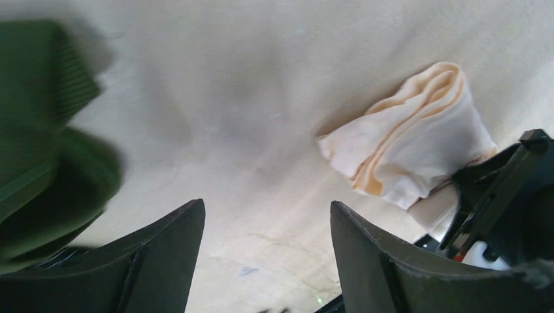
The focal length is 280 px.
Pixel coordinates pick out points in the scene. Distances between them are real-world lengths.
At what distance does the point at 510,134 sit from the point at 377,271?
25.7 centimetres

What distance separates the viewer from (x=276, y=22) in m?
0.132

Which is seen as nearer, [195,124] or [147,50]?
[147,50]

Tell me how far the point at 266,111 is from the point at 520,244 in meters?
0.157

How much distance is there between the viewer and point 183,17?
0.392ft

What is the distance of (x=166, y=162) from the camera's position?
165 mm

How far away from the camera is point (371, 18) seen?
14.4 centimetres

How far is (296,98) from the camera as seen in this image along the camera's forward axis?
0.533ft

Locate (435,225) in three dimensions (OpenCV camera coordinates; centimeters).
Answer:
(13.3, 5.8, 24.0)

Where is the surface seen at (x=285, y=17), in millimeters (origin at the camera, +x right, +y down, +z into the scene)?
(2, -66, 131)

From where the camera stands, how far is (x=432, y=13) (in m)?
0.151

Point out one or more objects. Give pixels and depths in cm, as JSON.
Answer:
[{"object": "underwear", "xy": [408, 147], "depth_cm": 22.1}, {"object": "olive-green garment", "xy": [46, 162], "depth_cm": 9.9}]

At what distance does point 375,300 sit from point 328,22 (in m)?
0.123

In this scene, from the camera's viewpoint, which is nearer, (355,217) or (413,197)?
(355,217)

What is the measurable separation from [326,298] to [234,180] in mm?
285

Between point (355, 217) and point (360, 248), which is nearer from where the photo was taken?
point (360, 248)

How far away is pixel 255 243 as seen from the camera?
0.248 meters

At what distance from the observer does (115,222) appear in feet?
0.606
